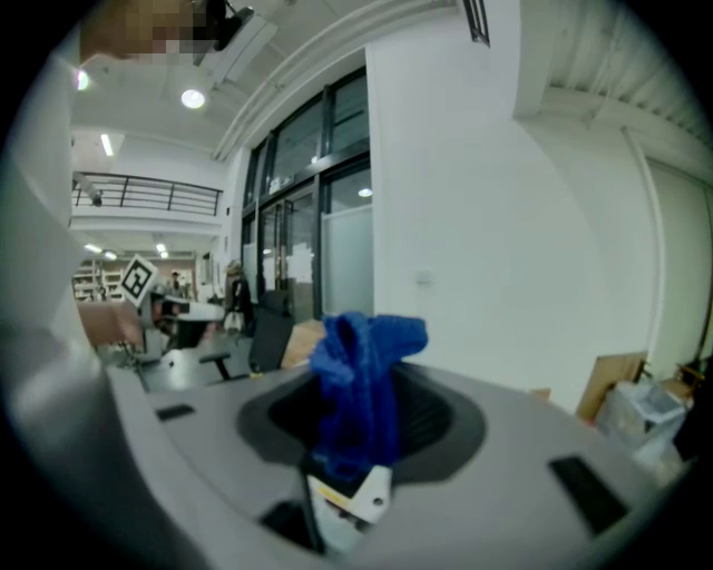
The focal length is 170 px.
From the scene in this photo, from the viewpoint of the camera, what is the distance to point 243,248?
11.546 feet

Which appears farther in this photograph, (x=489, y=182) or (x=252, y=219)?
(x=252, y=219)

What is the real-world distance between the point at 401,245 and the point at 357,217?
2.713ft

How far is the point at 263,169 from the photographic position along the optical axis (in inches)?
109.66

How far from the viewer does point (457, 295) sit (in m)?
1.002

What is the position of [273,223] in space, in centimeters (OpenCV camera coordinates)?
(-150.8, -97.9, 261.7)

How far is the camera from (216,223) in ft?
11.432

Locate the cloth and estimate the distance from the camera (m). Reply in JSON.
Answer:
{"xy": [362, 379], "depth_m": 0.085}

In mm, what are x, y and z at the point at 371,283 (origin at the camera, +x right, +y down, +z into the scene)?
(112, 37, 1733)

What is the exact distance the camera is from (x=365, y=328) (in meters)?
0.094

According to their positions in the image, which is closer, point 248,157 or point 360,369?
point 360,369

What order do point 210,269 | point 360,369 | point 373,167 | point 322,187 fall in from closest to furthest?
point 360,369 < point 373,167 < point 322,187 < point 210,269

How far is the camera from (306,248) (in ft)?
7.230

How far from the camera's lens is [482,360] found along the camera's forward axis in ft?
2.970

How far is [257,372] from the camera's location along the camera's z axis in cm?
54.2

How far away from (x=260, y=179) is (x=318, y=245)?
2622 mm

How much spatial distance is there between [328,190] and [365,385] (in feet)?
7.925

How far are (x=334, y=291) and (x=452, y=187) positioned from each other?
1603 mm
